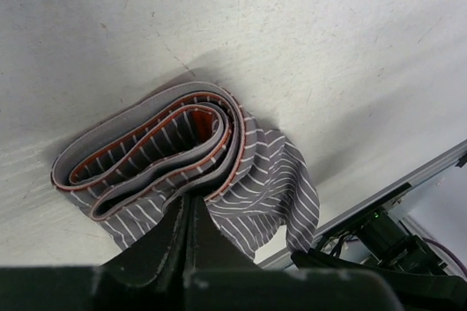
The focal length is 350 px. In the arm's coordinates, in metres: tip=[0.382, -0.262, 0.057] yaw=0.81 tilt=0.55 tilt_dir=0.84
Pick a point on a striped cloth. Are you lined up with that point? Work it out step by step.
Striped cloth: pixel (187, 139)
Going straight down, the gripper lands at: (185, 190)
Gap right in the picture ≈ 0.012 m
Gap up in the picture ≈ 0.010 m
Picture right, in the arm's axes = (cos(yaw), sin(yaw)) = (cos(0.81), sin(0.81)) = (0.689, 0.724)
Picture up, in the arm's axes = (-sin(yaw), cos(yaw)) = (-0.724, 0.689)
Move = gap right × picture right + gap up × picture up = 0.012 × (0.689, 0.724) + 0.010 × (-0.724, 0.689) = (0.001, 0.016) m
New position = tip + move = (0.382, -0.262) + (0.001, 0.016) = (0.383, -0.246) m
Length of the move = √(0.001² + 0.016²) = 0.016 m
Lined up (within 0.02 m)? 0.016 < 0.02, so yes
